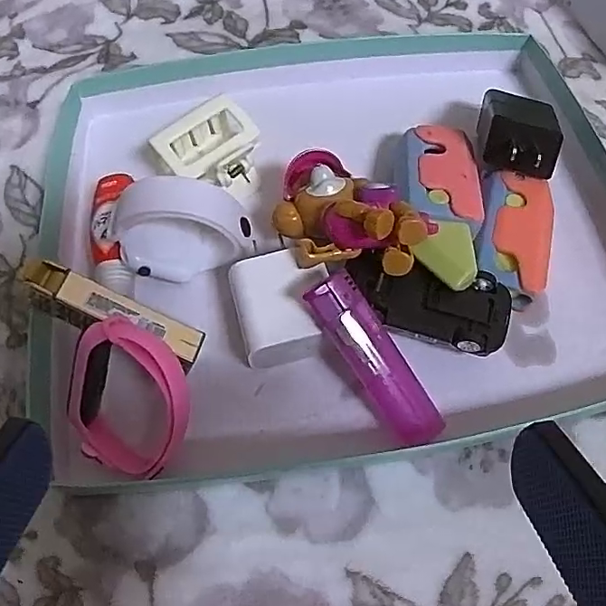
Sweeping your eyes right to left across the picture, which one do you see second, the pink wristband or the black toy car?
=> the pink wristband
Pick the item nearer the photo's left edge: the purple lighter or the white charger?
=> the white charger
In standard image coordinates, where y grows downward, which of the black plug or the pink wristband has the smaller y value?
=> the black plug
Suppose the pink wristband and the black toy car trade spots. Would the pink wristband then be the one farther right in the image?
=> yes
